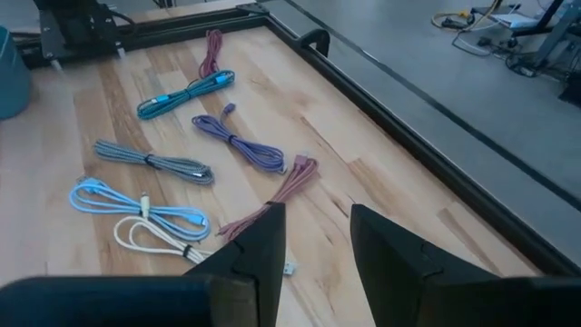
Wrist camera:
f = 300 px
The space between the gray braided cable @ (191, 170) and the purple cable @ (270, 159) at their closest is 0.047m.
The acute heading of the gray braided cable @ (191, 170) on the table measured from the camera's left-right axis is 16°.
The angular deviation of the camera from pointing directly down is 42°.
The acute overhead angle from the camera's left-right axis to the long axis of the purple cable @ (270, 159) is 39°.
